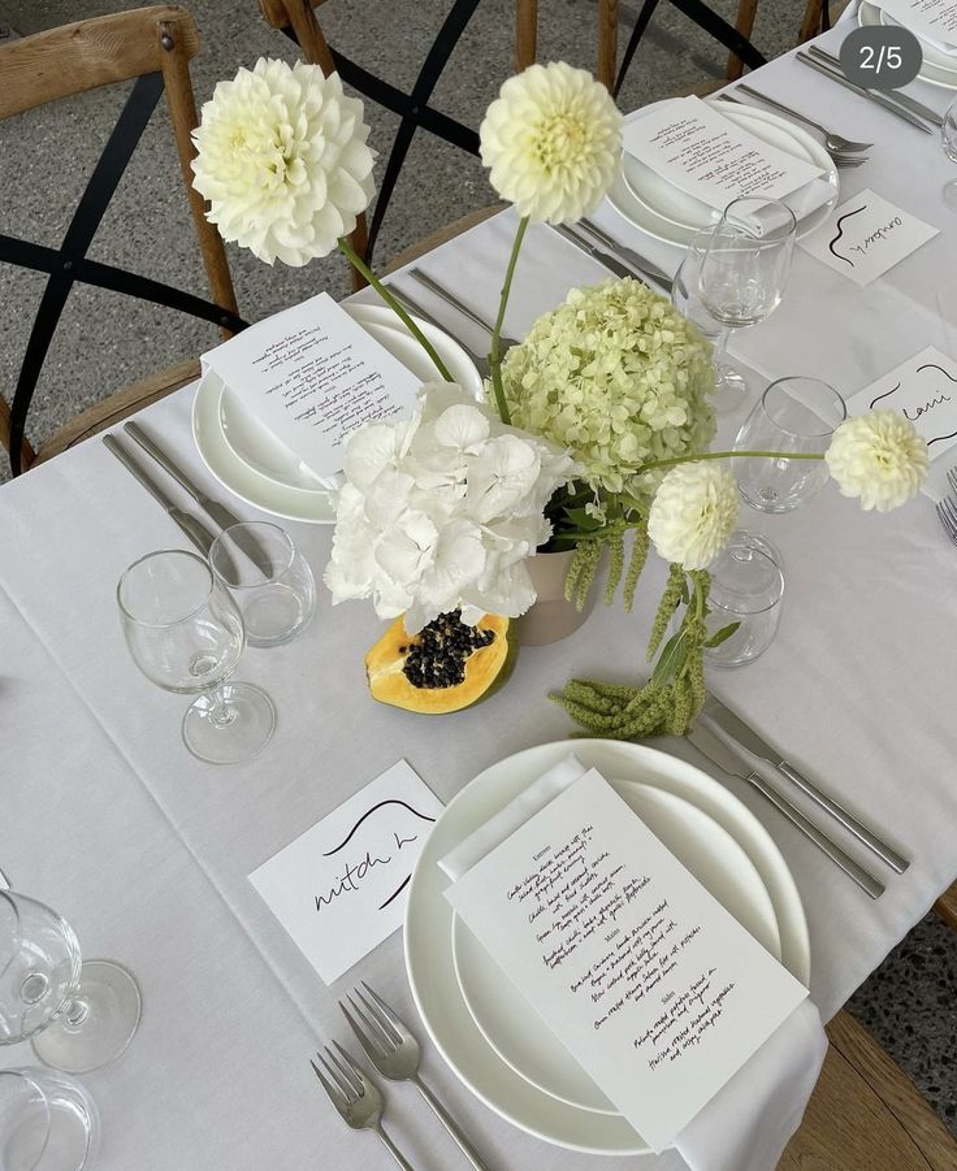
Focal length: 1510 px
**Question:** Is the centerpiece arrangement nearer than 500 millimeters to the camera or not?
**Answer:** no

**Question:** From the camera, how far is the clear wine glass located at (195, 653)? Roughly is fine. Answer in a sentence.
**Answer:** From the viewpoint of this photo, the clear wine glass located at (195, 653) is 1000 millimeters away.

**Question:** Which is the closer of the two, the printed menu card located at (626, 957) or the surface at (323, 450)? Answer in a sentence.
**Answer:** The nearer to the camera, of the printed menu card located at (626, 957) and the surface at (323, 450), is the printed menu card located at (626, 957).

